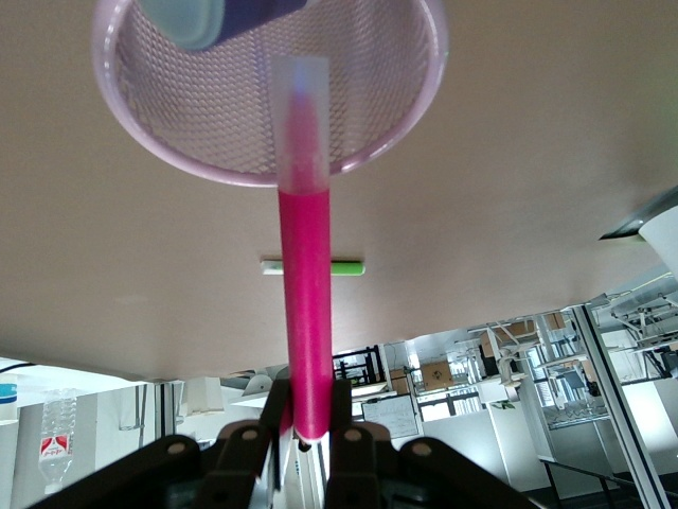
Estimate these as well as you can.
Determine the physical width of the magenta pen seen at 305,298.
1.5cm
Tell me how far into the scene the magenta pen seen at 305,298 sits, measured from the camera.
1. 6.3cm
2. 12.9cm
2
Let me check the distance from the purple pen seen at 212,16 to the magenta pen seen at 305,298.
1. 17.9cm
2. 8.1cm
2
